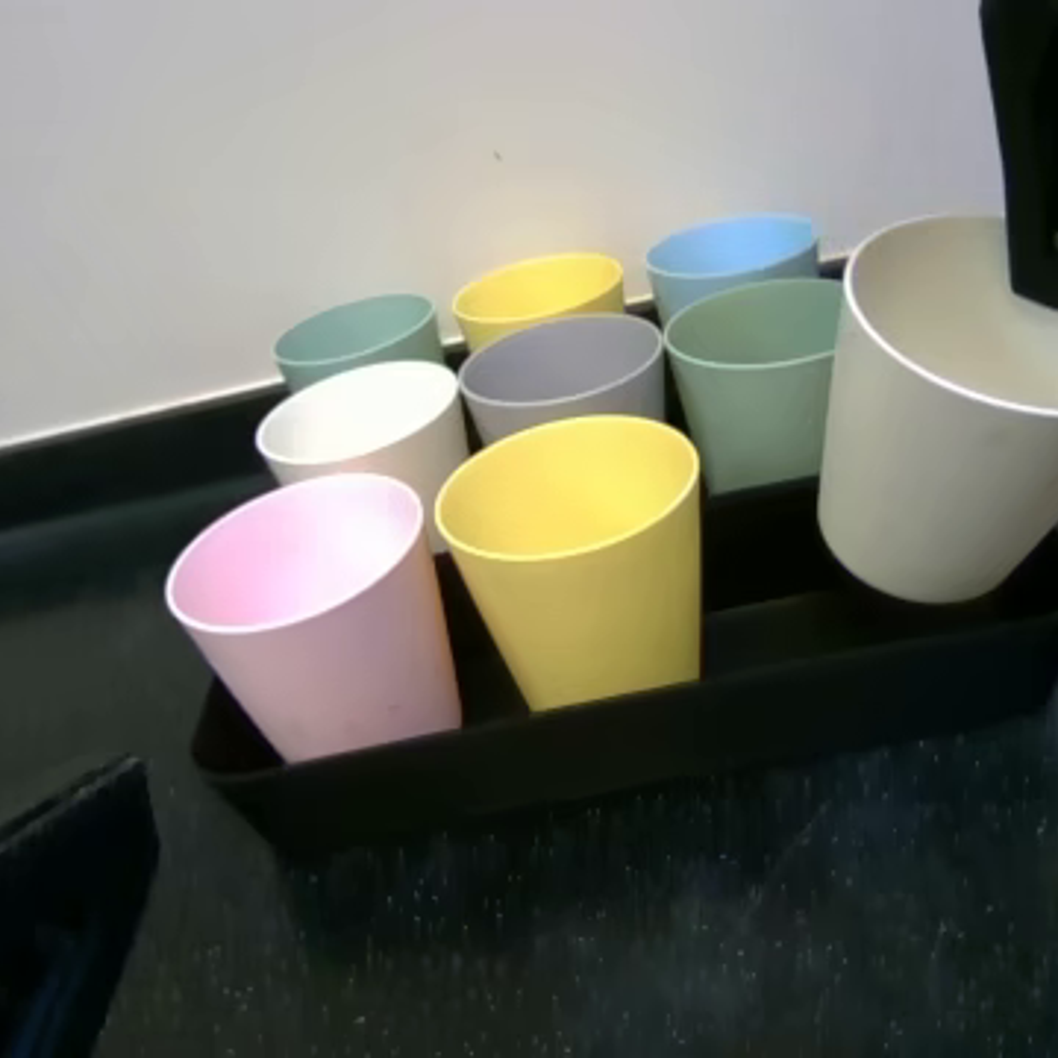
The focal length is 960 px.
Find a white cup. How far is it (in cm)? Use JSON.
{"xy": [944, 342], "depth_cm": 24.0}
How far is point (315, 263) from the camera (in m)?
0.498
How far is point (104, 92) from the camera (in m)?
0.449
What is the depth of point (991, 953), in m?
0.223
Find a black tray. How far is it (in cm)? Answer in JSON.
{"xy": [847, 671], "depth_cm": 25.8}
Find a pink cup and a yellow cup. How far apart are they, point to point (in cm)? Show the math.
Pink cup: pixel (304, 583), depth: about 30.3 cm
Yellow cup: pixel (565, 515), depth: about 30.8 cm
Offset across the image: about 8.6 cm
Depth offset = 30.8 - 30.3 = 0.5 cm
Straight-line distance = sqrt(offset across the image^2 + depth offset^2) = sqrt(8.6^2 + 0.5^2) = 8.6 cm
